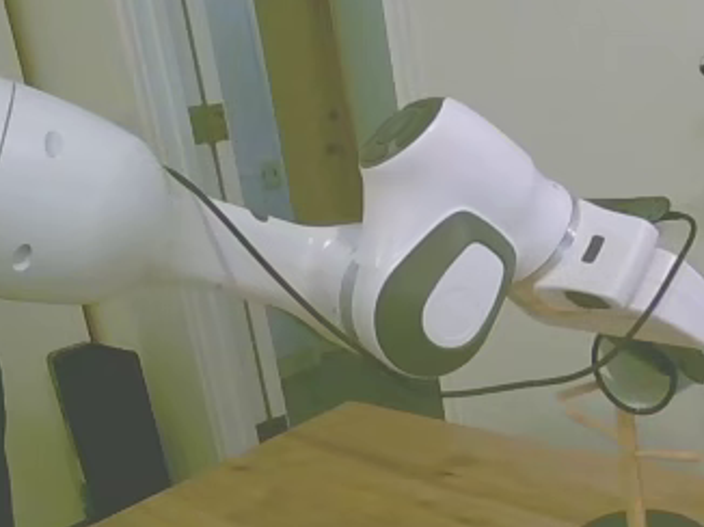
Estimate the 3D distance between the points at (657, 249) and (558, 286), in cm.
7.3
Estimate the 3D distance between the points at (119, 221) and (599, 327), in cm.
38.0
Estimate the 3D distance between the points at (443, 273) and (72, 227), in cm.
20.8
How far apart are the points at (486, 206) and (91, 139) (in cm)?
23.5
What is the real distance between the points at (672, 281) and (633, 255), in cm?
3.5
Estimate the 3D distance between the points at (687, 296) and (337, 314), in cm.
23.8
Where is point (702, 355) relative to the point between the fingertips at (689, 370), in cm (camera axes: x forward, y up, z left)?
-3.0, 1.5, -0.3
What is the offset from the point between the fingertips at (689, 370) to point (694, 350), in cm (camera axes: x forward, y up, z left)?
-4.1, 1.9, 0.7
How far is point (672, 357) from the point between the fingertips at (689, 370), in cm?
5.7
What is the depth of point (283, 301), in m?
0.609
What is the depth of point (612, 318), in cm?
64.1
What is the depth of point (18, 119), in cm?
39.7
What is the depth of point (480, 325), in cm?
54.2
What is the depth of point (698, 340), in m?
0.587
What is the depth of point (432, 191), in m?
0.529
